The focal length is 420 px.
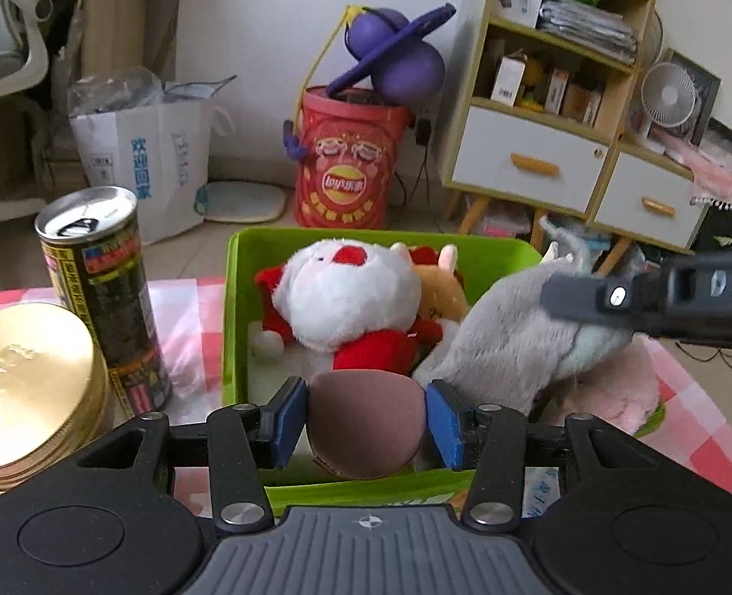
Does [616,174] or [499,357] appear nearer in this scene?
[499,357]

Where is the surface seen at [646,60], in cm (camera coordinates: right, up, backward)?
(76.0, 64.0, -82.4)

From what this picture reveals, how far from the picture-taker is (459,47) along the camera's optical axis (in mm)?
855

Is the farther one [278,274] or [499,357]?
[278,274]

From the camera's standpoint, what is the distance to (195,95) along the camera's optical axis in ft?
2.882

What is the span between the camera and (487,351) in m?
0.164

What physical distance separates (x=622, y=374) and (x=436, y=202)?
103.7 centimetres

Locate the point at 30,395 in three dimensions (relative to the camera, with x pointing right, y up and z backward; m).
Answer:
(-0.112, -0.033, -0.105)

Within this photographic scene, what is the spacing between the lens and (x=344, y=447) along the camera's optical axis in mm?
139

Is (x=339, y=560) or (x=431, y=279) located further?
(x=431, y=279)

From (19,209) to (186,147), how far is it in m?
0.502

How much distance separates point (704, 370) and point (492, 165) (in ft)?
2.589

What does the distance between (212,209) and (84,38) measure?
1.917 feet

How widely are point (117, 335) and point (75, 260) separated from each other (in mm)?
47

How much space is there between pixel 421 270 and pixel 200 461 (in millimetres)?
195

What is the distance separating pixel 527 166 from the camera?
86.5 centimetres

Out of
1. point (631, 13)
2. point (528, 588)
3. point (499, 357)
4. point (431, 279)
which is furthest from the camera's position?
point (631, 13)

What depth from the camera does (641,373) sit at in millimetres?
186

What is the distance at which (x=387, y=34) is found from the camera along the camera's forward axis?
76.5 centimetres

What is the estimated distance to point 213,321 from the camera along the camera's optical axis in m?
0.300

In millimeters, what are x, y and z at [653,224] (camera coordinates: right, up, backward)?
(765, 192, -927)

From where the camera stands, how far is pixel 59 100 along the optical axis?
2.493 feet

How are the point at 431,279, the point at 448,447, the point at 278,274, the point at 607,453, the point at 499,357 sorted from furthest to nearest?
the point at 431,279 → the point at 278,274 → the point at 499,357 → the point at 448,447 → the point at 607,453
